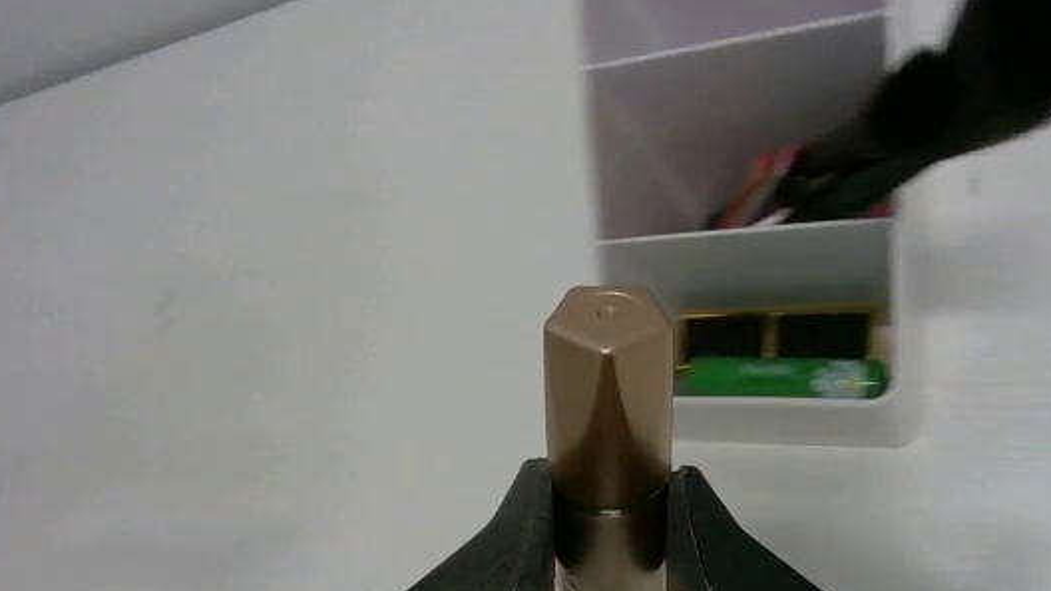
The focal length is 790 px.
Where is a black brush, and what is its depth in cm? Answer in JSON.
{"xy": [936, 82], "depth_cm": 16.8}
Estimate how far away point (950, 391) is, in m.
0.283
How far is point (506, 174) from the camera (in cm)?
40.2
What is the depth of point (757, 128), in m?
0.268
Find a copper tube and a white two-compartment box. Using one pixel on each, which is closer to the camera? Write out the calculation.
Copper tube: at (608, 460), depth: about 12.6 cm
White two-compartment box: at (745, 406), depth: about 24.3 cm
Compare the depths: 12.6 < 24.3
Closer to the camera: copper tube
